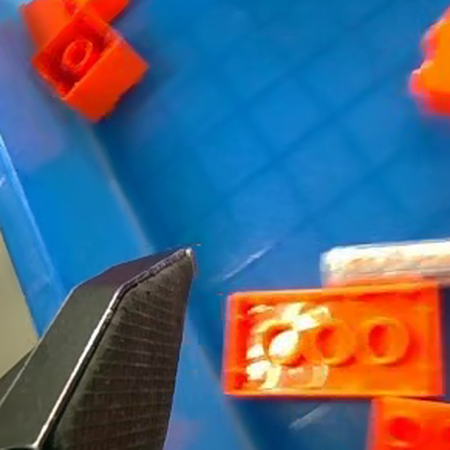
How much does the long orange brick measure along its longest side?
1) 6 cm 2) 25 cm 3) 12 cm 4) 49 cm
Answer:
1
How wide is the long orange brick, so I know how far to open the claw?
1) 3 cm 2) 6 cm
Answer:
1
Find the distance between the battery and the camera.
1) 17 cm 2) 9 cm
Answer:
1
how far away is the battery from the long orange brick
1) 1 cm 2) 3 cm
Answer:
2
